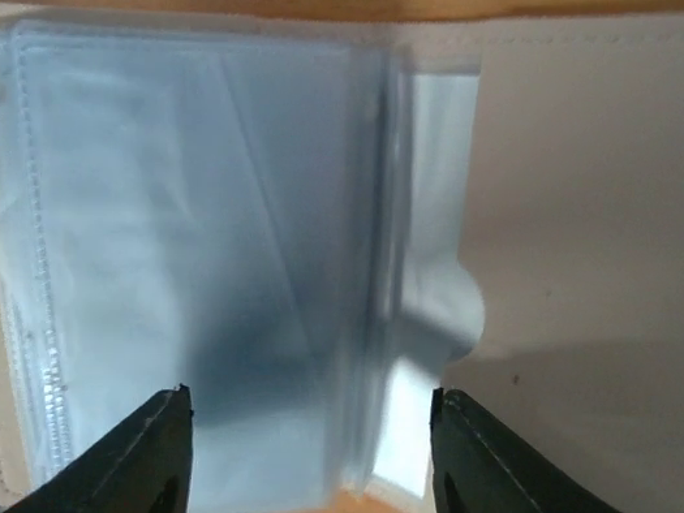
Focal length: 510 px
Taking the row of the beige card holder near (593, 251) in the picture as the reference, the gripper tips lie below it.
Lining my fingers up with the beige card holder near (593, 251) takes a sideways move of 1.8 inches to the right.
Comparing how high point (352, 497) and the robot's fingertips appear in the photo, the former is lower.
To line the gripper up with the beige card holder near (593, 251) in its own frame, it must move 1.3 inches up.
